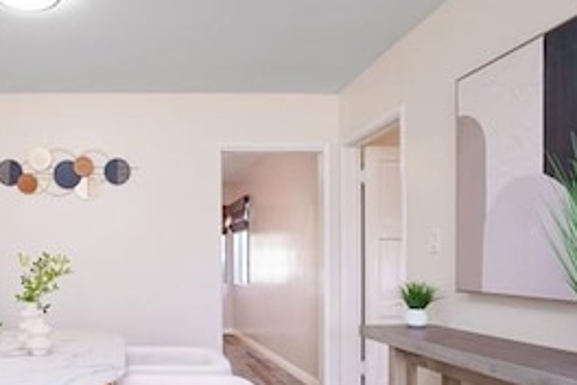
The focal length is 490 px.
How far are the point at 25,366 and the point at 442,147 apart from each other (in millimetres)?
2263

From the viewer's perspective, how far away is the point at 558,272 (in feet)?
6.79

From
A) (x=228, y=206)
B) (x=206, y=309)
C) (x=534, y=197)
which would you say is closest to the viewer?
(x=534, y=197)

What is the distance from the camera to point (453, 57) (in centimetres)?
281

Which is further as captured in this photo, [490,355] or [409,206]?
[409,206]

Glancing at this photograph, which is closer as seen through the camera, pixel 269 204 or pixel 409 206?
pixel 409 206

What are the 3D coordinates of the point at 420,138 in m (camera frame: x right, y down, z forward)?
(0.63, -0.26, 3.05)

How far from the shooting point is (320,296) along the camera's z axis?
160 inches

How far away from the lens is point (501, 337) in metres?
2.32

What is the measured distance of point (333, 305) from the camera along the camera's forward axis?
390cm

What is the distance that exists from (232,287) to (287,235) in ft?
10.3

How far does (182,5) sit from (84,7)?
0.50 metres

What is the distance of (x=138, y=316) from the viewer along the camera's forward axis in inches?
140

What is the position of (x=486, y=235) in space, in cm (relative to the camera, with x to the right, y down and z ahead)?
(77, 21, 241)

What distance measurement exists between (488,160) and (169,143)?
2180 millimetres

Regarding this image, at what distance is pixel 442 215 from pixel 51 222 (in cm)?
260

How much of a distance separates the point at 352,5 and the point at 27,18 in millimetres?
1673

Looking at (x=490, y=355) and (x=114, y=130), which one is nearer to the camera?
(x=490, y=355)

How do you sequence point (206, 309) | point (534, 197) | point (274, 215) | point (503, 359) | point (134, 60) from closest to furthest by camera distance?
point (503, 359)
point (534, 197)
point (134, 60)
point (206, 309)
point (274, 215)

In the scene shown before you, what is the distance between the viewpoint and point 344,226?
3956mm

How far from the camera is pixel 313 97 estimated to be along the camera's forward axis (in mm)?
4120

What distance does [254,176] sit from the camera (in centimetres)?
679

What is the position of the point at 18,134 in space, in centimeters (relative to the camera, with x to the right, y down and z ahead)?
(-207, -46, 342)
